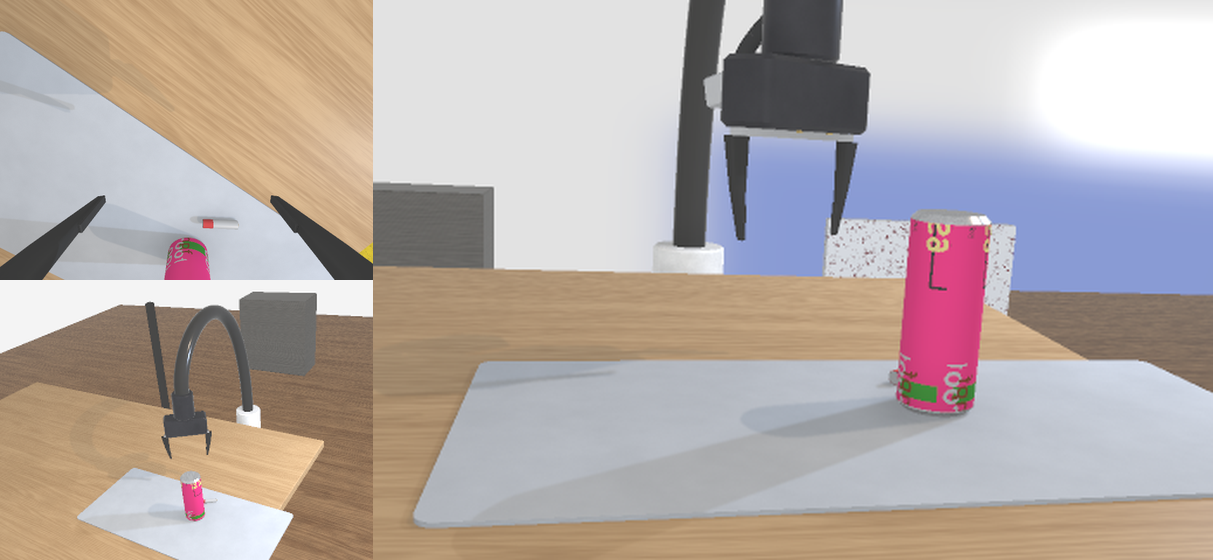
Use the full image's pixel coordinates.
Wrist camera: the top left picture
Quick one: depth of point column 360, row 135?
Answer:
19.9 cm.
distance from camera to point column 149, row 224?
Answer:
23.3 cm.
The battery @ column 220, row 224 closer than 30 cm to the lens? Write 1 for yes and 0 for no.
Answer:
1
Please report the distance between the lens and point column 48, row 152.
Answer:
21.0 cm.
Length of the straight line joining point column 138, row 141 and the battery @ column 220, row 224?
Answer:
14.1 cm.
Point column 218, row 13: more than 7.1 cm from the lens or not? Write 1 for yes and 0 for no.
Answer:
1
